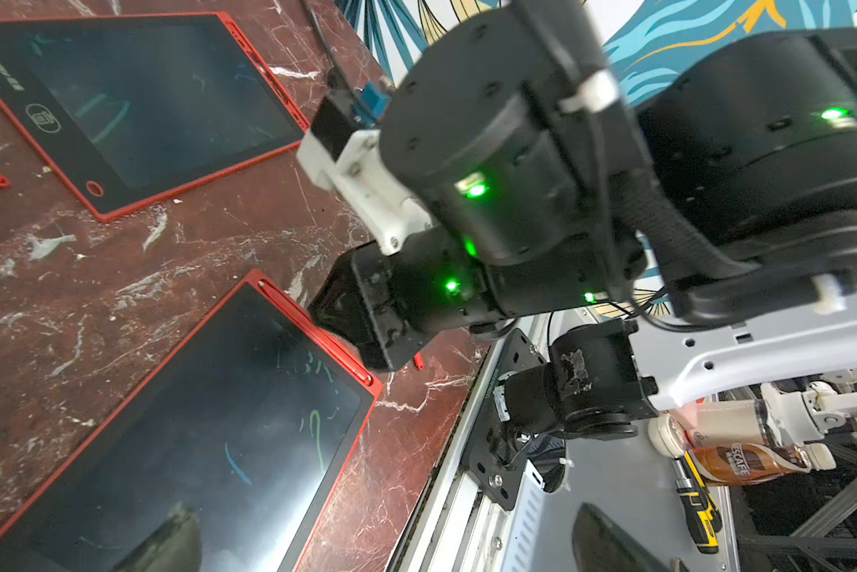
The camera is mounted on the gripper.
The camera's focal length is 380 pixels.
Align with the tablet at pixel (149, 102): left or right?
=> Left
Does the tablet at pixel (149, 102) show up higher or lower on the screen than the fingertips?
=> Higher
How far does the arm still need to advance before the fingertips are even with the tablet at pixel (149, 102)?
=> 27.1 cm
